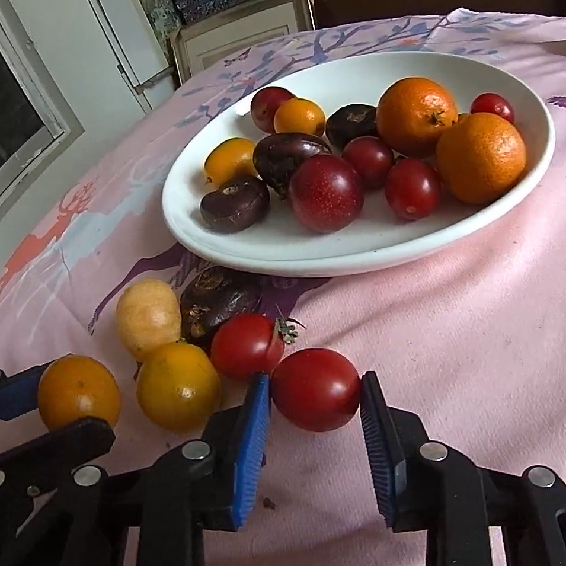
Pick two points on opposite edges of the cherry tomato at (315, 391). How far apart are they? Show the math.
True size: about 2.8 cm
Edge pixels: (315, 348), (315, 431)
Apparent size = 431 - 348 = 83 px
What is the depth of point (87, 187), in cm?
38.4
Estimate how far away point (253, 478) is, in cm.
8.2
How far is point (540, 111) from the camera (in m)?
0.167
